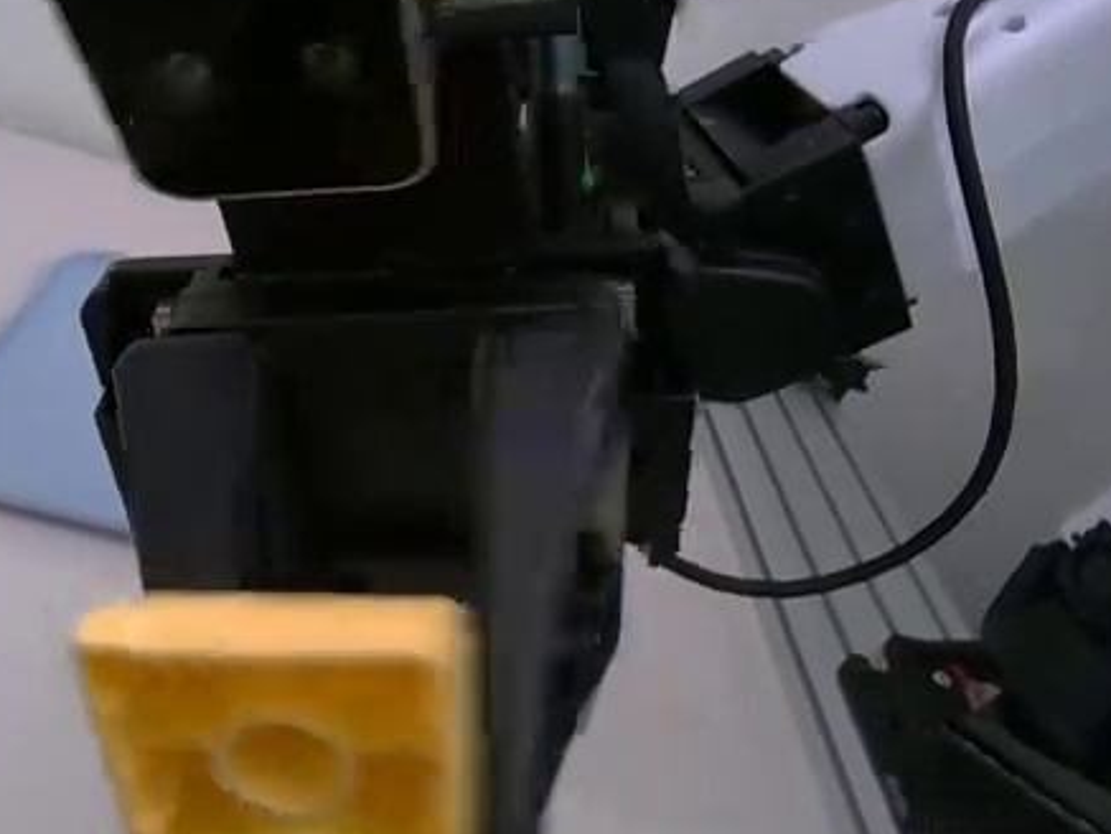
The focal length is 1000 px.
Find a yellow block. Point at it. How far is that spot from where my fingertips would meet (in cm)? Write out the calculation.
Where the fingertips would meet: pixel (441, 779), depth ≈ 9.5 cm
Yellow block: pixel (288, 738), depth ≈ 8.8 cm
Forward = object depth − fingertip depth = 8.8 − 9.5 = -0.7 cm
Right of the fingertips ≈ -1.4 cm
Down from the fingertips ≈ -0.6 cm
Total distance = √(forward² + right² + down²) = √((-0.7)² + (-1.4)² + (-0.6)²) = 1.7 cm
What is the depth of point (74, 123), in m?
0.839
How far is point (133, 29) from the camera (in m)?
0.120
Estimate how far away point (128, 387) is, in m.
0.145
